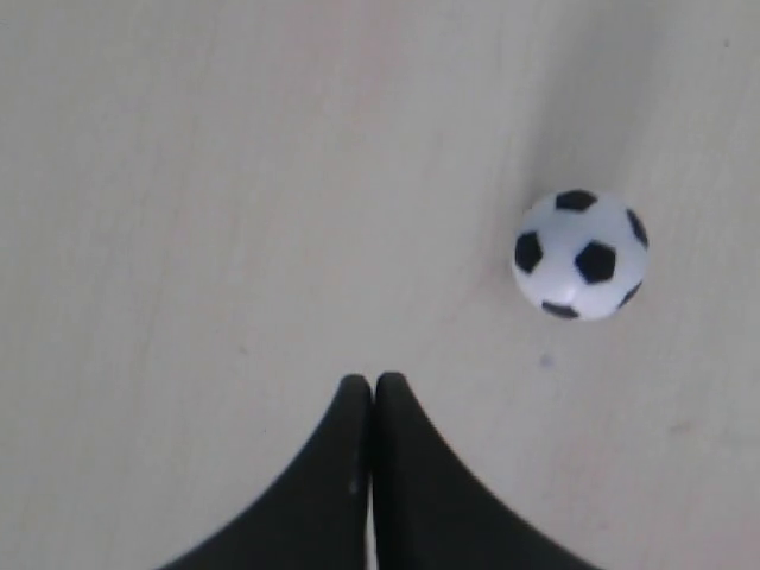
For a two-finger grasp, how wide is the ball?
It measures about 0.033 metres.

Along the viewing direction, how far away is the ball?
Depth: 0.146 metres.

